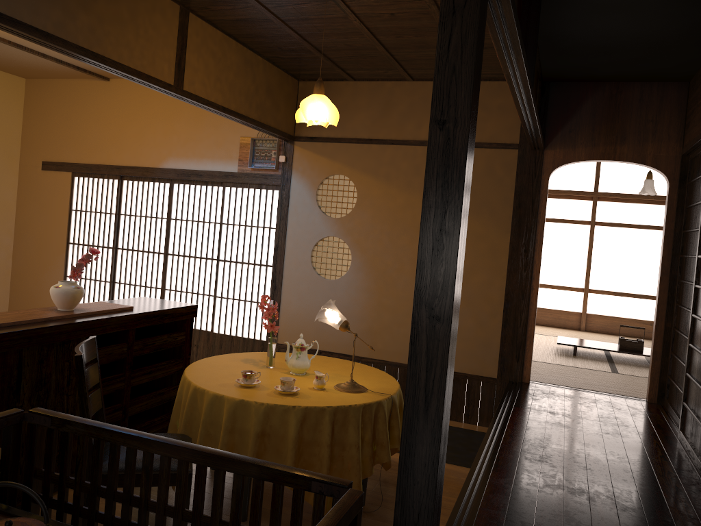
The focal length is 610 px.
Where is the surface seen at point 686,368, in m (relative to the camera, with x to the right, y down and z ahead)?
(2.19, 0.80, 3.96)

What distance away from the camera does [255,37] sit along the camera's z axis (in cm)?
473

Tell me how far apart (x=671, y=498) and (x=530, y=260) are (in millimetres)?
2497

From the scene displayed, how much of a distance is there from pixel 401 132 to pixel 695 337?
116 inches

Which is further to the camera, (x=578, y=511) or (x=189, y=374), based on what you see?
(x=189, y=374)

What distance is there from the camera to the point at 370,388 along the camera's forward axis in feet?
11.7

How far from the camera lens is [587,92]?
508cm

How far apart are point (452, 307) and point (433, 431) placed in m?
0.32

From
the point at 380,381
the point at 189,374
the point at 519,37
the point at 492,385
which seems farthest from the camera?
the point at 492,385

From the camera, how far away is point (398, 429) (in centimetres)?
348

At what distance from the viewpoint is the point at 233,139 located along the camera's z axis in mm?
6208

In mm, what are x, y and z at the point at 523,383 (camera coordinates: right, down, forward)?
(1484, 1182, 5208)

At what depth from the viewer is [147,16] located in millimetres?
3836

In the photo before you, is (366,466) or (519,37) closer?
(519,37)

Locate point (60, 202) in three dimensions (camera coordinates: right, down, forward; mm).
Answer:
(-3325, -493, 6961)

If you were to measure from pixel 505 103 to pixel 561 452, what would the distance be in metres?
3.02

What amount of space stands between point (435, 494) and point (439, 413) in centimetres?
21

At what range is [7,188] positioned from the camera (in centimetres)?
706

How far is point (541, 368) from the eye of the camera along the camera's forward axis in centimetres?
591

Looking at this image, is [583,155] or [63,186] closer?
[583,155]

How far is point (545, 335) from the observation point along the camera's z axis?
26.7 feet

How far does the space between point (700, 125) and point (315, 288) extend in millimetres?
3467

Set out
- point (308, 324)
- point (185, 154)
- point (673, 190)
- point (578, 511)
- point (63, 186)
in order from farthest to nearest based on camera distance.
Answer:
point (63, 186)
point (185, 154)
point (308, 324)
point (673, 190)
point (578, 511)
